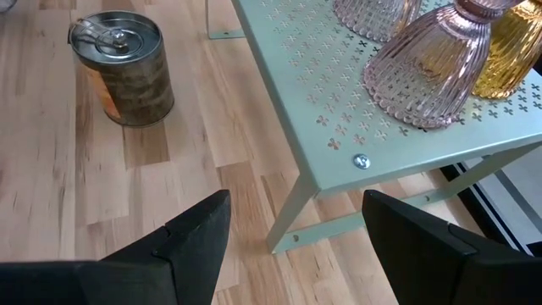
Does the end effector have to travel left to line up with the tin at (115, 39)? Yes.
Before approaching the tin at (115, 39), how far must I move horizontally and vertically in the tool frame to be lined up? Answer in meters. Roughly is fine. 0.16 to the left and 0.07 up
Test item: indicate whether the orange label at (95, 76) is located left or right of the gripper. left
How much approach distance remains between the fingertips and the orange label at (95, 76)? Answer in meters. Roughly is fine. 0.15
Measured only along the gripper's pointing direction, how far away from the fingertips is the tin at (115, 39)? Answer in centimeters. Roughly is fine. 17
